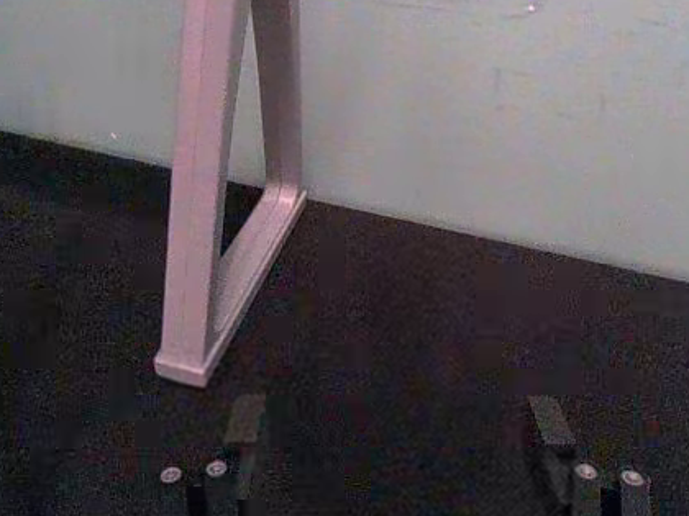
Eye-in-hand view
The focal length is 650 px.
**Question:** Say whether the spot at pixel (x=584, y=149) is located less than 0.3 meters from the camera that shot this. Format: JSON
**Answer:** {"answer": false}

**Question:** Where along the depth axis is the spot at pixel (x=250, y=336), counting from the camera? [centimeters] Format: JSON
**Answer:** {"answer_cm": 34.2}

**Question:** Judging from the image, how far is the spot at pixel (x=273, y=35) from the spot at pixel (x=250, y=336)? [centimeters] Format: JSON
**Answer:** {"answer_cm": 15.5}

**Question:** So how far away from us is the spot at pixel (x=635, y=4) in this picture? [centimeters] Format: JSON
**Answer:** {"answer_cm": 33.1}

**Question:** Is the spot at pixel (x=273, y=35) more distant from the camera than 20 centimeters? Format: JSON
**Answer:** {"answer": true}

